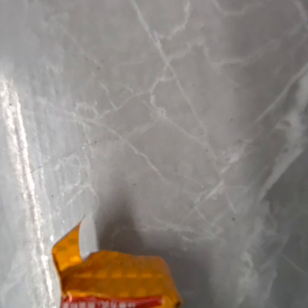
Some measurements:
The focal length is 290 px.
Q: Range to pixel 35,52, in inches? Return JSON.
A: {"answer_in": 4.3}
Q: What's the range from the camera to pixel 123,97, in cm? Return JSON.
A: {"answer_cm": 11.1}
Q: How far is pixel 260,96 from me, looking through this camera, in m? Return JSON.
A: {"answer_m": 0.113}
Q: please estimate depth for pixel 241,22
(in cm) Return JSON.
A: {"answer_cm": 11.2}
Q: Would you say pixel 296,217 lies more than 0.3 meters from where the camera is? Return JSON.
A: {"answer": false}
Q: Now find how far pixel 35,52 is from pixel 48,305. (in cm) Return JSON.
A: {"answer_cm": 9.3}
